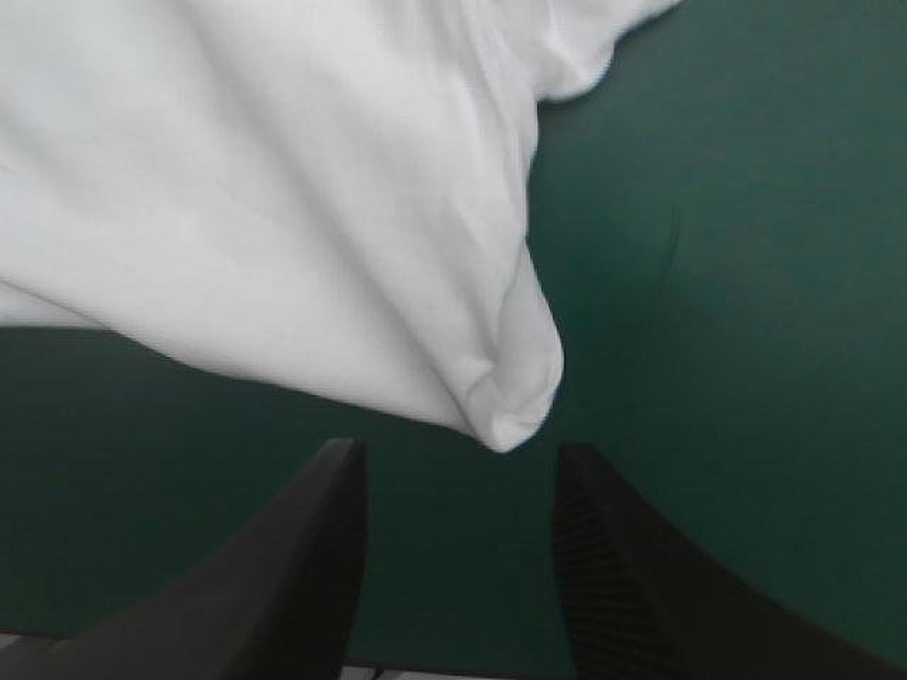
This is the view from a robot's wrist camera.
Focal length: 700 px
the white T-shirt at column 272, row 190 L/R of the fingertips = left
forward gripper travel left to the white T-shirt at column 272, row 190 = 0.108 m
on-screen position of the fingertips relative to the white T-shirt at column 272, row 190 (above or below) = below
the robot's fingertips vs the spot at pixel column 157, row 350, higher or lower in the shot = lower
